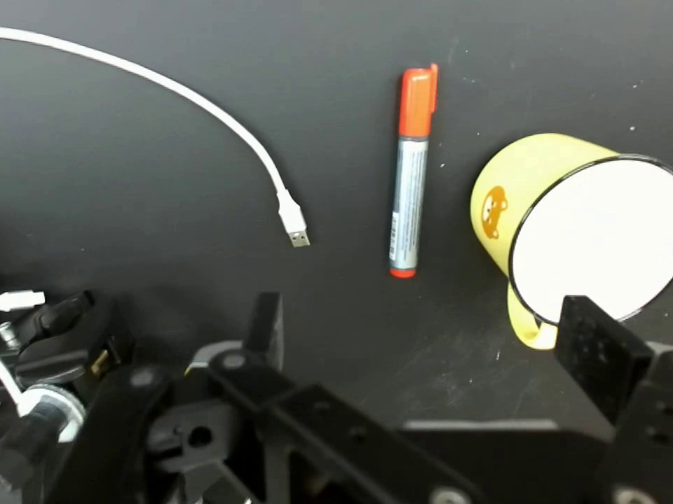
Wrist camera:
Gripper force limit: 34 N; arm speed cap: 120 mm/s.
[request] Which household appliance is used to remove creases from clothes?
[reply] An iron
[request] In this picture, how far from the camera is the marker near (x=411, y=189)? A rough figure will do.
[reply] Depth: 32 centimetres.
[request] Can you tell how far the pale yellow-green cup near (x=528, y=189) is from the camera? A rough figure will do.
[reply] About 26 centimetres from the camera.
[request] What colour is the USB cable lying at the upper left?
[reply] The USB cable is white.
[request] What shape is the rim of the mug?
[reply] The rim of the mug is round.
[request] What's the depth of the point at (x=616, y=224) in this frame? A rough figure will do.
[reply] Its depth is about 25 centimetres.
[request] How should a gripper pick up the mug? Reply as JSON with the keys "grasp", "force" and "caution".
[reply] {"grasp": "close the fingers around the body or on the handle", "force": "gentle but firm", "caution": "avoid knocking the rim or letting it roll"}
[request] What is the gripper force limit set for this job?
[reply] The gripper force limit is 34 N.
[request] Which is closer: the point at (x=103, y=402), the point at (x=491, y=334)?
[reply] The point at (x=103, y=402), by the look of it.
